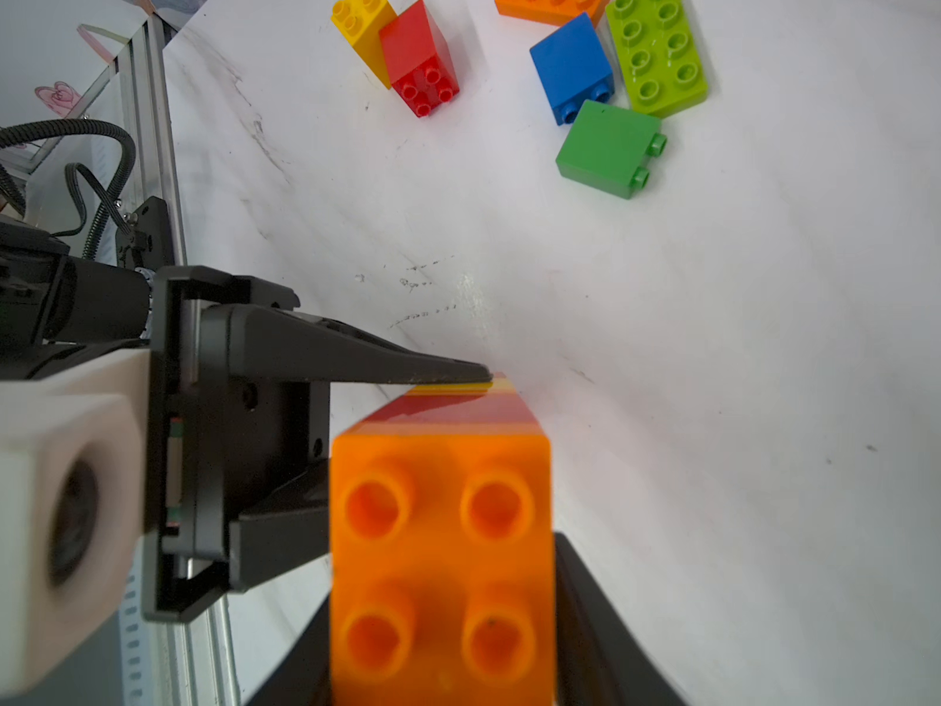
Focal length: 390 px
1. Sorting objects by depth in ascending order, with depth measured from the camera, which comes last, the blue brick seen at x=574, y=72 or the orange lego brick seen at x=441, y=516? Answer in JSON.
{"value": "the blue brick"}
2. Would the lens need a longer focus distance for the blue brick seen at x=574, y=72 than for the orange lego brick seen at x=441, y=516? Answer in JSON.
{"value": "yes"}
